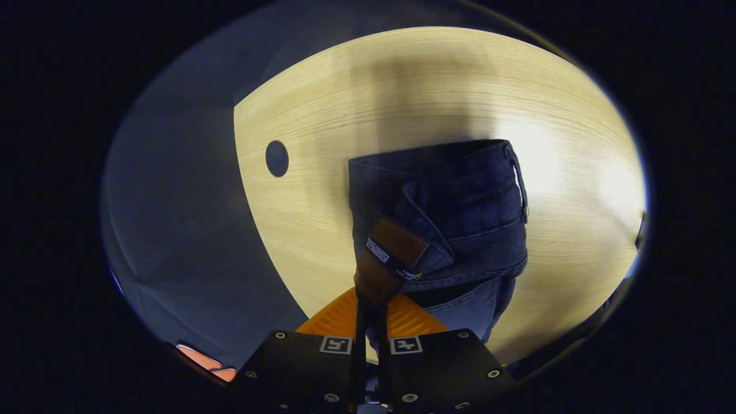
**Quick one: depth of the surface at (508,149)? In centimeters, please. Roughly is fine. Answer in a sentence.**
Seen from the camera, the surface at (508,149) lies at a depth of 10 centimetres.

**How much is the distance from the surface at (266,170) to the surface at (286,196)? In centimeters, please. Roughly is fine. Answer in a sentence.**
The distance of the surface at (266,170) from the surface at (286,196) is about 6 centimetres.

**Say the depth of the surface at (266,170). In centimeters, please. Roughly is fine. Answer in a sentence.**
The distance between the lens and the surface at (266,170) is 25 centimetres.

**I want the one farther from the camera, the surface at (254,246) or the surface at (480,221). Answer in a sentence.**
Of the surface at (254,246) and the surface at (480,221), the one farther from the camera is the surface at (254,246).

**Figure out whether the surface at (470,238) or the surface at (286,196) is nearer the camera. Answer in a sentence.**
From the camera's viewpoint, the closer of the surface at (286,196) and the surface at (470,238) is the surface at (470,238).

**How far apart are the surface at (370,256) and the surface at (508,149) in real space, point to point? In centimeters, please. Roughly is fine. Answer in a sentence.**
The segment joining the surface at (370,256) and the surface at (508,149) has a length of 13 centimetres.

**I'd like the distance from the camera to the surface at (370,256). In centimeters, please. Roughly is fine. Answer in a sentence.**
By my estimate, the surface at (370,256) is 12 centimetres from the camera.

